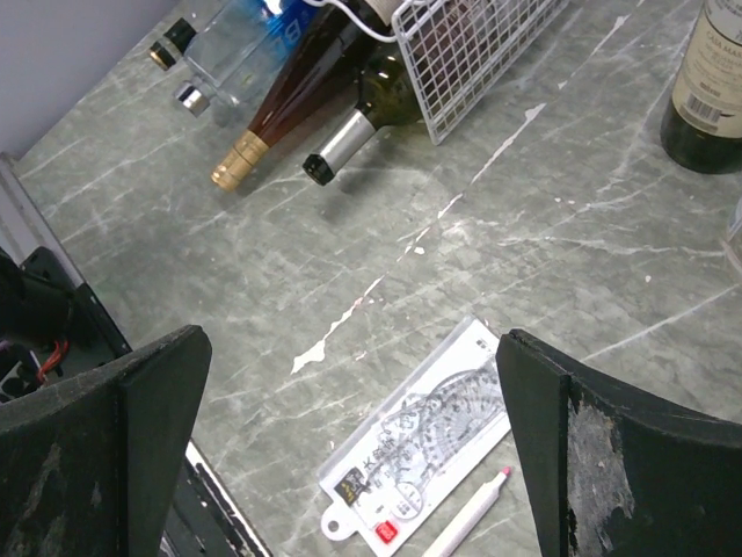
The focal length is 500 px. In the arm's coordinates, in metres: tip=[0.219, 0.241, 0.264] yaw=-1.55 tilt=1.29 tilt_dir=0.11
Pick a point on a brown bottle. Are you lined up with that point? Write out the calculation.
Brown bottle: pixel (333, 49)
Spot straight below the gripper: (462, 430)
Offset right in the image: about -0.092 m
Offset up in the image: about 0.344 m
Image right, in the arm's axes = (cos(yaw), sin(yaw)) = (cos(-1.55), sin(-1.55)) = (0.021, -1.000)
Image up, in the arm's axes = (-sin(yaw), cos(yaw)) = (1.000, 0.021)
Move = offset right * image right + offset up * image up = -0.092 * (0.021, -1.000) + 0.344 * (1.000, 0.021) = (0.342, 0.099) m
New position = tip + move = (0.219, 0.241) + (0.342, 0.099) = (0.561, 0.340) m
Distance to move = sqrt(0.342^2 + 0.099^2) = 0.356 m
Lined up (within 0.02 m)? 0.356 >= 0.02, so no
